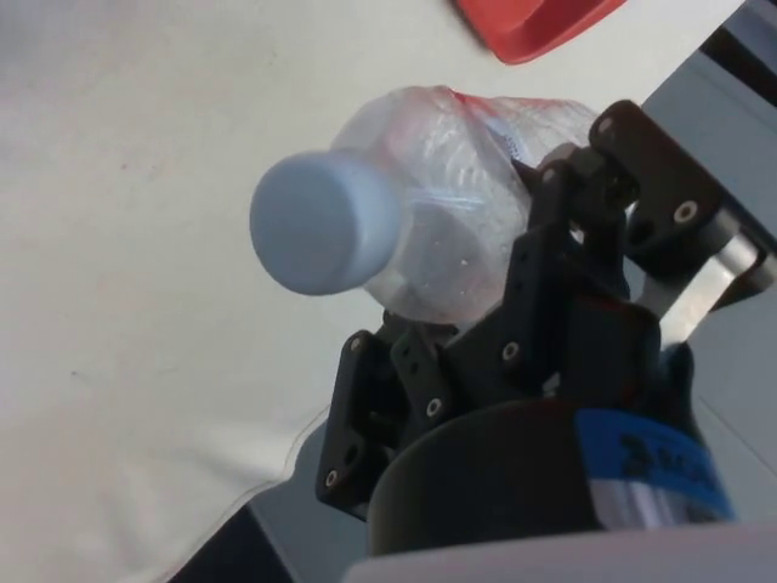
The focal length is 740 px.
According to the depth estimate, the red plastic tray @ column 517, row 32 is 19in from the camera.
